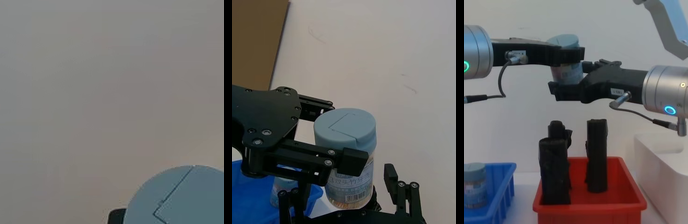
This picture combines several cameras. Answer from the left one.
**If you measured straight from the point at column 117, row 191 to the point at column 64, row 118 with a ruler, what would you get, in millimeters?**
117 millimeters

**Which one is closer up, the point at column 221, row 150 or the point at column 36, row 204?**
the point at column 36, row 204

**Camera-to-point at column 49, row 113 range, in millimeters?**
459 millimeters

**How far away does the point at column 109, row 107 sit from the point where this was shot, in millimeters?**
496 millimeters

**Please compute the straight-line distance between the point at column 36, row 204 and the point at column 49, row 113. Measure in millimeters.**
96 millimeters

